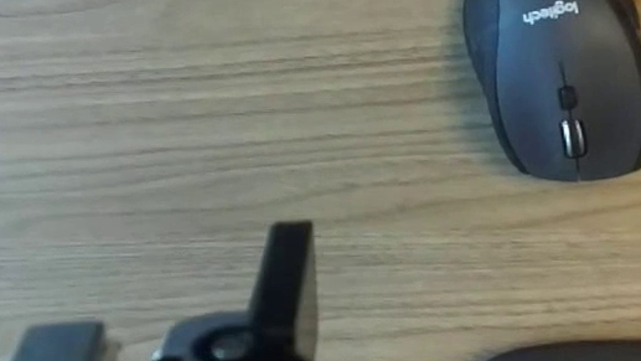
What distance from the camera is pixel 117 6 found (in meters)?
0.401

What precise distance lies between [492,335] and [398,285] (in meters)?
0.048

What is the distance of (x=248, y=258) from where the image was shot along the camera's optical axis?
1.377 feet

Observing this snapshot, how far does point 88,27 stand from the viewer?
1.331ft

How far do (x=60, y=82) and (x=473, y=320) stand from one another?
8.37 inches

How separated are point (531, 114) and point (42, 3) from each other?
217 millimetres

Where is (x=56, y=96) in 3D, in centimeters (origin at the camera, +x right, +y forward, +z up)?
(-11.6, 41.6, 3.8)

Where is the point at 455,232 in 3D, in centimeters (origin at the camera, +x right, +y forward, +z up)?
(6.0, 40.0, -2.3)

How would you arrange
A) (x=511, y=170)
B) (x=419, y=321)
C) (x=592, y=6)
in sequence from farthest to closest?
(x=419, y=321) > (x=511, y=170) > (x=592, y=6)

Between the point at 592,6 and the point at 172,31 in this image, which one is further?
the point at 172,31

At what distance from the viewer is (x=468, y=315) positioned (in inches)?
16.05

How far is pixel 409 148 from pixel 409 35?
4.9 centimetres

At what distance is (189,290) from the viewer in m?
0.429

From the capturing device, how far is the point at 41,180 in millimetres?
427

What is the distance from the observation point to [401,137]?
15.51 inches

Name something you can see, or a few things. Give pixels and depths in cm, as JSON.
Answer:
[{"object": "bench", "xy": [19, 147], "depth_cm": 42.5}, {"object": "mouse", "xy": [558, 58], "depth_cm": 33.5}]

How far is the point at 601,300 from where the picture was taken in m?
0.395

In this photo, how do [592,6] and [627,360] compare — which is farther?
[627,360]
